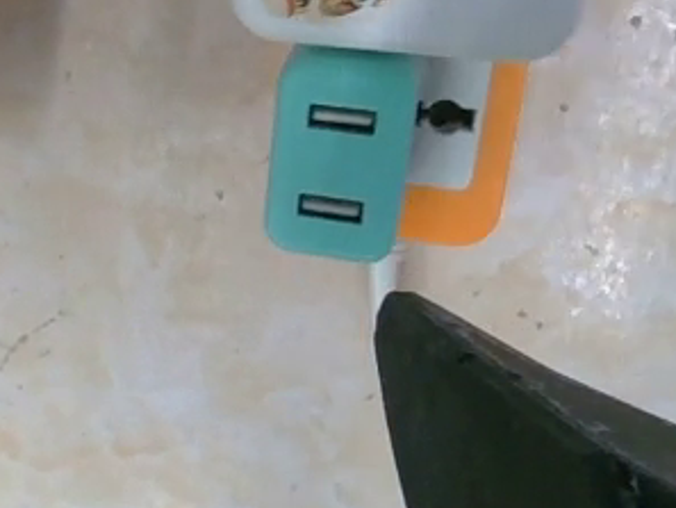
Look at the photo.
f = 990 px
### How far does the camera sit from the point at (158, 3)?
about 26 cm

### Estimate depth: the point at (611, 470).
about 9 cm

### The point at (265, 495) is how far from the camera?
about 31 cm

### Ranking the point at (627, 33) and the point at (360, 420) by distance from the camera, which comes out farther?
the point at (360, 420)

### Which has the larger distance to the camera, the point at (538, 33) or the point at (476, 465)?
the point at (538, 33)

